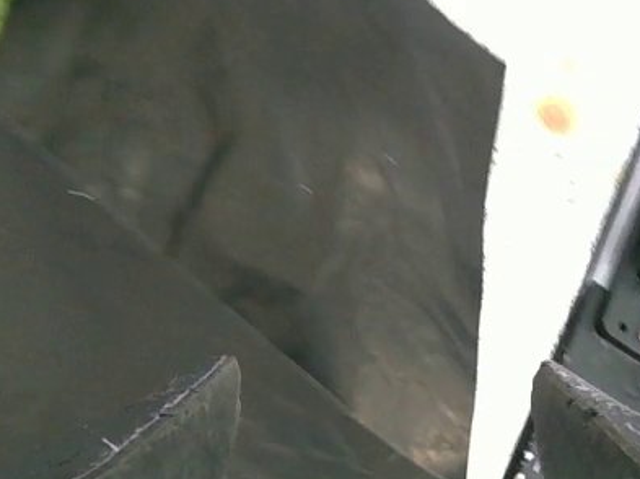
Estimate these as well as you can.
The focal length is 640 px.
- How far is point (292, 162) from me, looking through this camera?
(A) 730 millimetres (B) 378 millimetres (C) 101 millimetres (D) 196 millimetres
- B
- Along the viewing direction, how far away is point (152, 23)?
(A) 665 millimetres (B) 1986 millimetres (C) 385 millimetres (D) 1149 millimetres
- C
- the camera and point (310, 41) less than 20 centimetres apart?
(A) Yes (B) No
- B
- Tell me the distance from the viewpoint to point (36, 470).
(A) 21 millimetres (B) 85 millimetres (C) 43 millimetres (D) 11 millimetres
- B
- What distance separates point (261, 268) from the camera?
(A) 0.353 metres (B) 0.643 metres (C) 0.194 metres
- A
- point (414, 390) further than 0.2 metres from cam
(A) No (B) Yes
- B
